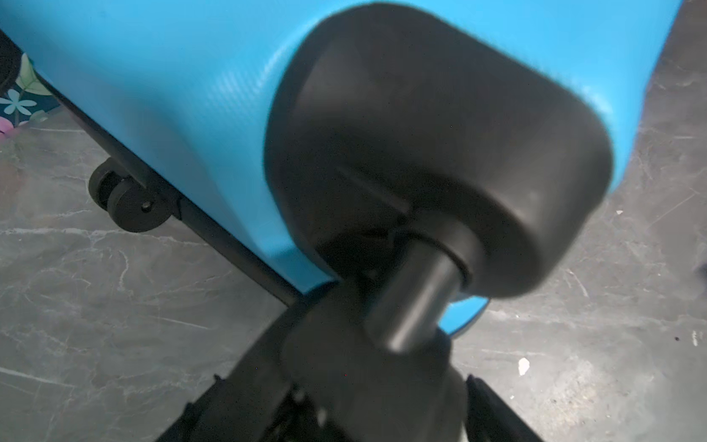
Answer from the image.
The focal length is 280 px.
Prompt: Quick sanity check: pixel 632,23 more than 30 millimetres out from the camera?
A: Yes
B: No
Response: A

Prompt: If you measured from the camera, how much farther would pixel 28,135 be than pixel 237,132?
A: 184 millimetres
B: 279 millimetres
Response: B

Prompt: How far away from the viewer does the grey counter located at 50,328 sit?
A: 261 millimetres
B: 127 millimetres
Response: A

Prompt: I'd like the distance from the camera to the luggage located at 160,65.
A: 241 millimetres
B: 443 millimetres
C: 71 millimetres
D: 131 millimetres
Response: C

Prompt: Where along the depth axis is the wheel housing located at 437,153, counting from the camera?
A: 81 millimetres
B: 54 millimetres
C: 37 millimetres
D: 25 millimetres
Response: B

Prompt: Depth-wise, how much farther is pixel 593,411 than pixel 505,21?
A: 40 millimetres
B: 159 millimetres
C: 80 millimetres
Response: B

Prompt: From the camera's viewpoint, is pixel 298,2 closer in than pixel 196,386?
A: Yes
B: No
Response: A

